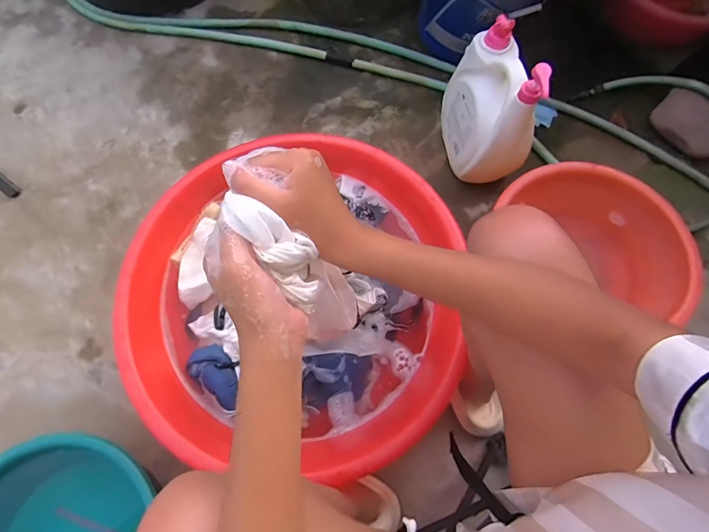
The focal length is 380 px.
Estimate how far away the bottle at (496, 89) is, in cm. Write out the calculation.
Edge pixels: (514, 21), (460, 181)
Actual span ≈ 33.9 cm
Span in pixels = √((514 − 460)² + (181 − 21)²) = 169 px
Depth = focal length × actual span ÷ span in pixels = 380 × 33.9 ÷ 169 = 76.2 cm
